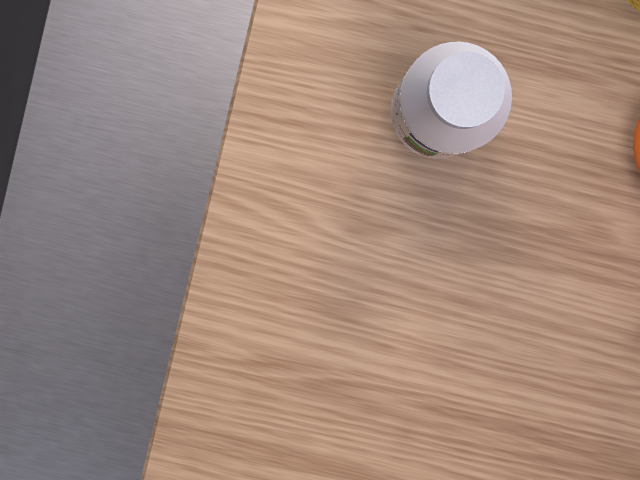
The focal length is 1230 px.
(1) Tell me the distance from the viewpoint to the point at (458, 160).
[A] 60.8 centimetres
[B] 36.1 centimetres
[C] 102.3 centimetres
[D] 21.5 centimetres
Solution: A
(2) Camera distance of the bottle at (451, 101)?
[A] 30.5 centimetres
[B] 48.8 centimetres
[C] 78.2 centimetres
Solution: B
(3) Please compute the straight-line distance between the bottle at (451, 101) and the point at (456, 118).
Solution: 0.7 centimetres
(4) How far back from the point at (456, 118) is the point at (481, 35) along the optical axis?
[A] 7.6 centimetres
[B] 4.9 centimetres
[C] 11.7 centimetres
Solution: C
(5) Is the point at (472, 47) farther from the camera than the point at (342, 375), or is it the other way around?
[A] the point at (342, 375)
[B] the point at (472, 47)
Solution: A
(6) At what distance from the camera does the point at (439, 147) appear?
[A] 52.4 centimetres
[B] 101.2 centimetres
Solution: A
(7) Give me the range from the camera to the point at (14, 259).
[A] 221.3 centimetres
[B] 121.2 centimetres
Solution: B
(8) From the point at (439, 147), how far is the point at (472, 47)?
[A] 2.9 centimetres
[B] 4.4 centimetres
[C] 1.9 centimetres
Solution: B
